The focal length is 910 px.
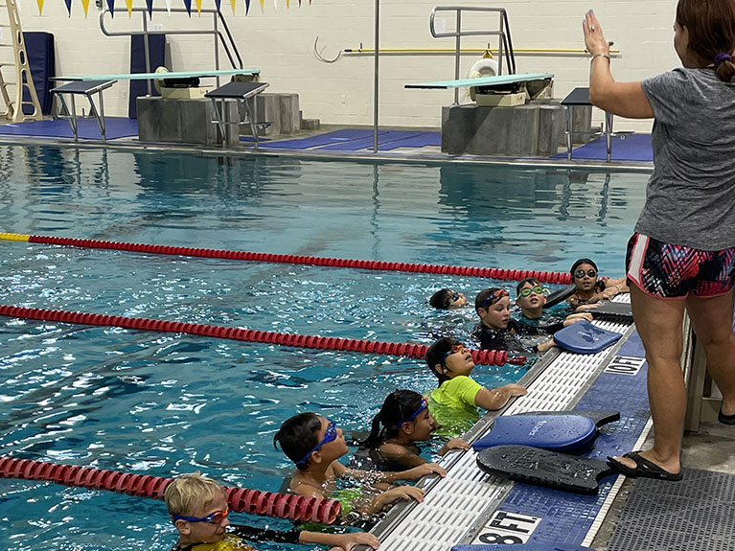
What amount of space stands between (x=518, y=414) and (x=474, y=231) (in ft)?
16.7

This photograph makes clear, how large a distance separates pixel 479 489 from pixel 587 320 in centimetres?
247

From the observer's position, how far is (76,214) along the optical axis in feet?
31.7

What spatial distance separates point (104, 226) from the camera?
902 cm

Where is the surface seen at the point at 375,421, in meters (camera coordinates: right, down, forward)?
(0.03, 0.64, 3.97)

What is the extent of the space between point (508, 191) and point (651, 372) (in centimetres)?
826

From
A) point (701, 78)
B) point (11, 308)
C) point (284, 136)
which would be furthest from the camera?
point (284, 136)

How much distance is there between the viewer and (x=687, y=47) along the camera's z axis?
2.69 meters

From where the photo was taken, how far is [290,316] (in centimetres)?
616

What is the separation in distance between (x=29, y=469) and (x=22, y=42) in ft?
54.7

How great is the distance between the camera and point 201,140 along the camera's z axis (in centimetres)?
1527

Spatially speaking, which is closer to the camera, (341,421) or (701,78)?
(701,78)

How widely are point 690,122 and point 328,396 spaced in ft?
8.75

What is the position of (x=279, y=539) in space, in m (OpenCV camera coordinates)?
(-0.31, 0.92, 3.16)

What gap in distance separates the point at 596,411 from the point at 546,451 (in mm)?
496

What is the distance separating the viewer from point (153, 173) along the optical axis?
12.6 m

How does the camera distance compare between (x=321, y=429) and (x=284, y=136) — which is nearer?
(x=321, y=429)

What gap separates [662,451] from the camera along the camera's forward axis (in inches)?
121

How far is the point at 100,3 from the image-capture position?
14298mm

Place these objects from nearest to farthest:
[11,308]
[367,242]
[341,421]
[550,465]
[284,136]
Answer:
[550,465] → [341,421] → [11,308] → [367,242] → [284,136]

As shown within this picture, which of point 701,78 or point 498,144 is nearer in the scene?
point 701,78

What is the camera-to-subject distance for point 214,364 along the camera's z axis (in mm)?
5283

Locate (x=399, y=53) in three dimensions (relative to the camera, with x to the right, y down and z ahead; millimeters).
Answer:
(599, -4214, 17180)
